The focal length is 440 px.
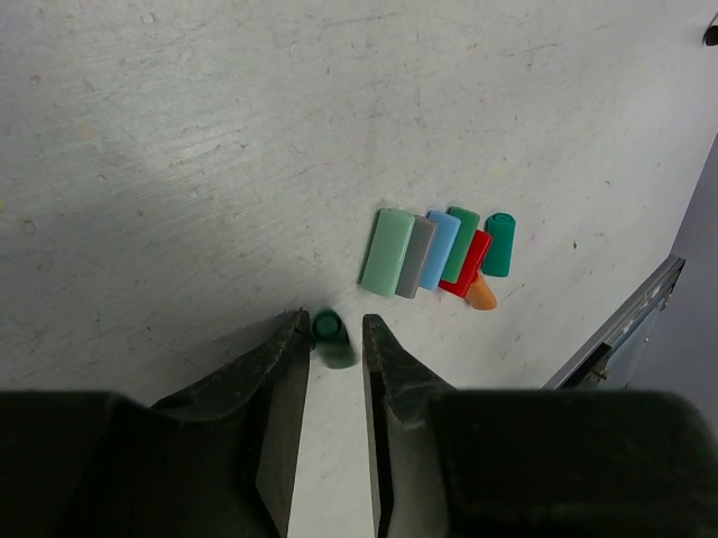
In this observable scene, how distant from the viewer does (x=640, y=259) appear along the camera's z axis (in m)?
0.433

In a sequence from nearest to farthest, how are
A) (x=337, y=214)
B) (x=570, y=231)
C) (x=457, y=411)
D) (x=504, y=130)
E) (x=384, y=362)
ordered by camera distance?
(x=457, y=411), (x=384, y=362), (x=337, y=214), (x=504, y=130), (x=570, y=231)

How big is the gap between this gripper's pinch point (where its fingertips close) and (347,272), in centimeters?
1.9

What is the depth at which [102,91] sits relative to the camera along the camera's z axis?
8.7cm

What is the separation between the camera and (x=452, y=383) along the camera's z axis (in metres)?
0.259

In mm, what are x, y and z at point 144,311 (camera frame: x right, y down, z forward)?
(-53, 10, 112)

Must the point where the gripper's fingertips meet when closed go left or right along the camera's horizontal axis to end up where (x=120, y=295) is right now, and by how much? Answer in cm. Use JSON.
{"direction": "left", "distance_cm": 5.0}

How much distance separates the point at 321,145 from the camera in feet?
0.416

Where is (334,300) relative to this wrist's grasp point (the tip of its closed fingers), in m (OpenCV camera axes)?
(0.000, -0.007, 0.009)

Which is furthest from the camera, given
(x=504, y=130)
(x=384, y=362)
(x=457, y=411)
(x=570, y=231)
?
(x=570, y=231)

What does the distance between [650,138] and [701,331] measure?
434 mm

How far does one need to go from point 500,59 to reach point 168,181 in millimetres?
130

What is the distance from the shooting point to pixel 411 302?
0.192m

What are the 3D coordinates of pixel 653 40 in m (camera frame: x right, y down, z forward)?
(0.170, -0.131, 0.245)

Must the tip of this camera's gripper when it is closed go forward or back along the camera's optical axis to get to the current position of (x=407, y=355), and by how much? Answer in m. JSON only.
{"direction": "back", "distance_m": 0.047}

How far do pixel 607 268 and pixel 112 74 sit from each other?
0.391m

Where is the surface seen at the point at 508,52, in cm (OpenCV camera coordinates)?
(6.0, -8.4, 16.5)

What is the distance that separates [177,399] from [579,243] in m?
0.295

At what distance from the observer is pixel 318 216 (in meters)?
0.137

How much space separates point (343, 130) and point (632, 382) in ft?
2.572

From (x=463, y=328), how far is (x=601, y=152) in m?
0.139

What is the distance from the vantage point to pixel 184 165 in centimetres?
10.4

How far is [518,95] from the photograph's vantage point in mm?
181

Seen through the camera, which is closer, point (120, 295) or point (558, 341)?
point (120, 295)

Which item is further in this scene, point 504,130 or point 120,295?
point 504,130

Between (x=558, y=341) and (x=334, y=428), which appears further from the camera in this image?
(x=558, y=341)

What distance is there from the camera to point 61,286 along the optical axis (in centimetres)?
9.6
